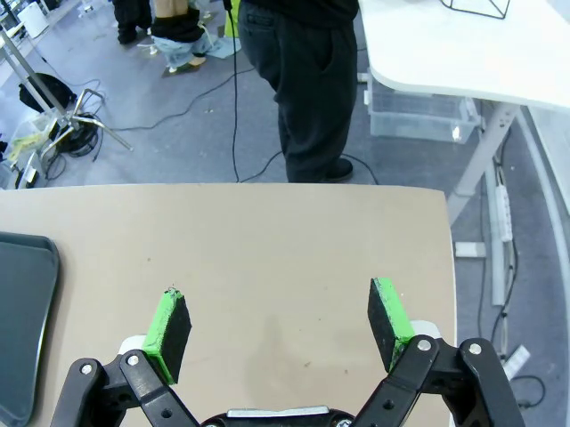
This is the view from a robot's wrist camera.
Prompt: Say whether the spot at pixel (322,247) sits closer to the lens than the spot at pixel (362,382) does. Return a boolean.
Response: False

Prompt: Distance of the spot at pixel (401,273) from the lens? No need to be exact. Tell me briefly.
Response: Somewhere near 28 cm.

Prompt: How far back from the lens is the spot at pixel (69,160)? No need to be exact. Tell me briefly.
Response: Somewhere near 186 cm.

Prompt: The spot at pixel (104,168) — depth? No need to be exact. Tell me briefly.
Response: Looks like 176 cm.

